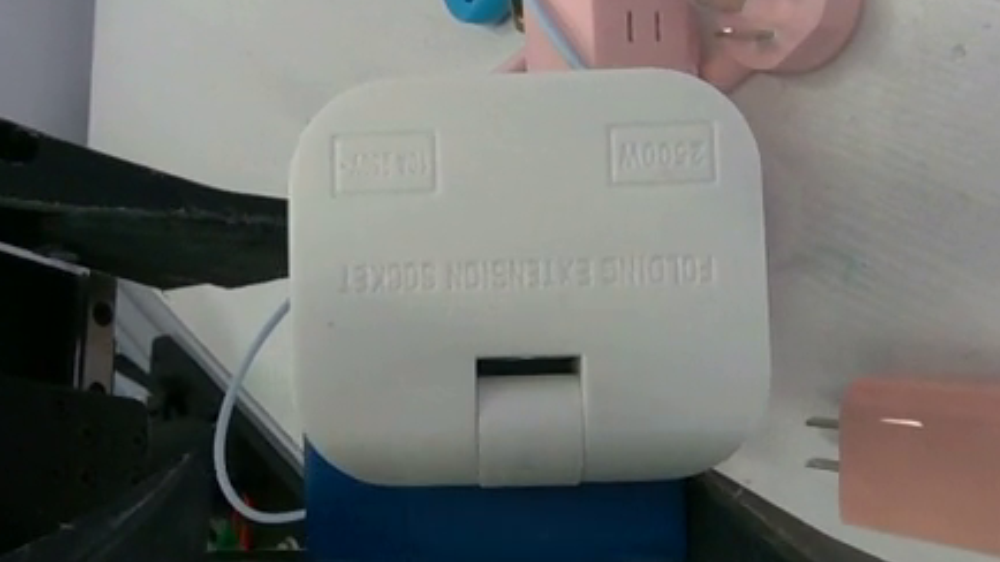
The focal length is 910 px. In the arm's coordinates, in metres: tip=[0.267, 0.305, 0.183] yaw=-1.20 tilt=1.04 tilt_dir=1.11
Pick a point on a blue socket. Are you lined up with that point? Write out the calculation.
Blue socket: at (498, 526)
Going straight down, the gripper lands at: (852, 373)
Offset right in the picture: about 0.016 m, after correcting for the viewing angle (in raw pixels, the point is left of the landing spot)
Offset up in the picture: about -0.003 m
Picture right, in the arm's axes = (cos(yaw), sin(yaw)) = (cos(-1.20), sin(-1.20)) = (0.362, -0.932)
Picture up, in the arm's axes = (-sin(yaw), cos(yaw)) = (0.932, 0.362)
Move = offset right * picture right + offset up * picture up = 0.016 * (0.362, -0.932) + (-0.003) * (0.932, 0.362) = (0.003, -0.016) m
Target = tip + move = (0.267, 0.305) + (0.003, -0.016) = (0.270, 0.289) m
Length of the move = sqrt(0.003^2 + (-0.016)^2) = 0.016 m
Lined up (within 0.02 m)? 0.016 < 0.02, so yes
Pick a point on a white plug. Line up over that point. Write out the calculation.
White plug: at (528, 300)
Going straight down, the gripper lands at: (852, 373)
Offset right in the picture: about 0.025 m, after correcting for the viewing angle (in raw pixels, the point is left of the landing spot)
Offset up in the picture: about 0.032 m
Picture right, in the arm's axes = (cos(yaw), sin(yaw)) = (cos(-1.20), sin(-1.20)) = (0.362, -0.932)
Picture up, in the arm's axes = (-sin(yaw), cos(yaw)) = (0.932, 0.362)
Move = offset right * picture right + offset up * picture up = 0.025 * (0.362, -0.932) + 0.032 * (0.932, 0.362) = (0.039, -0.012) m
Target = tip + move = (0.267, 0.305) + (0.039, -0.012) = (0.306, 0.293) m
Length of the move = sqrt(0.039^2 + (-0.012)^2) = 0.041 m
Lined up before the move (within 0.02 m)? 0.041 >= 0.02, so no
